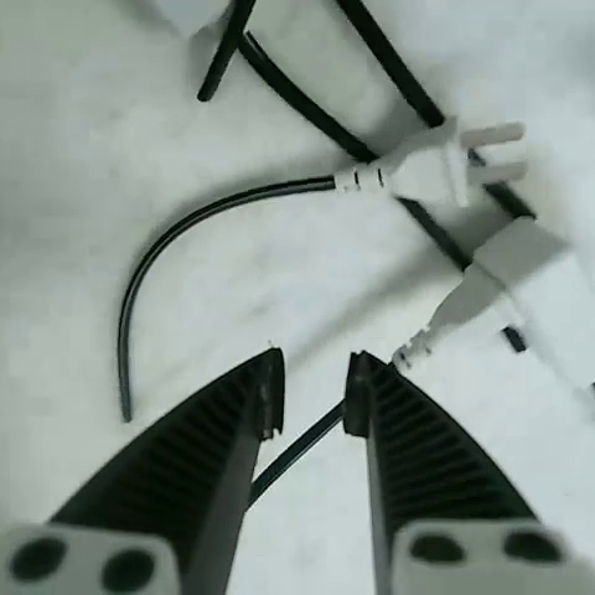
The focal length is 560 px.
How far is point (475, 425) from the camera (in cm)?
20.9
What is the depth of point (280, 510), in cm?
22.1
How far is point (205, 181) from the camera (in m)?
0.17
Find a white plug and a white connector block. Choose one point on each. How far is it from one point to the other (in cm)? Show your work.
White plug: at (429, 170), depth ≈ 15.8 cm
White connector block: at (523, 282), depth ≈ 15.5 cm
Gap across the image ≈ 4.1 cm
Depth gap = 15.8 − 15.5 = 0.3 cm
Total distance = √(gap across the image² + depth gap²) = √(4.1² + 0.3²) = 4.1 cm
